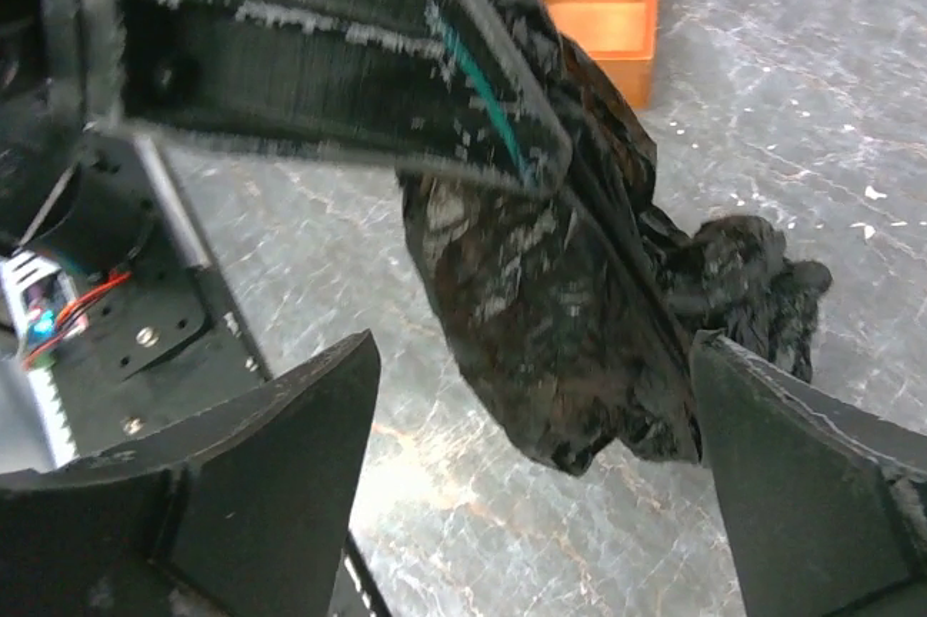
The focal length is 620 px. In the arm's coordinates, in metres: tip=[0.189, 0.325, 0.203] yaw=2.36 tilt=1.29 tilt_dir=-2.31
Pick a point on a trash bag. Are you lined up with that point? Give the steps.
Trash bag: at (552, 303)
Spot straight below the gripper: (533, 345)
Error right in the picture ≈ 0.005 m
Error up in the picture ≈ 0.008 m
Picture right, in the arm's axes = (cos(yaw), sin(yaw)) = (cos(2.36), sin(2.36)) = (-0.710, 0.704)
Picture up, in the arm's axes = (-sin(yaw), cos(yaw)) = (-0.704, -0.710)
Move = error right · picture right + error up · picture up = 0.005 · (-0.710, 0.704) + 0.008 · (-0.704, -0.710) = (-0.009, -0.002) m
Goal = tip + move = (0.189, 0.325) + (-0.009, -0.002) = (0.180, 0.323) m
Distance to move = √((-0.009)² + (-0.002)²) = 0.009 m
Lined up (within 0.02 m)? 0.009 < 0.02, so yes
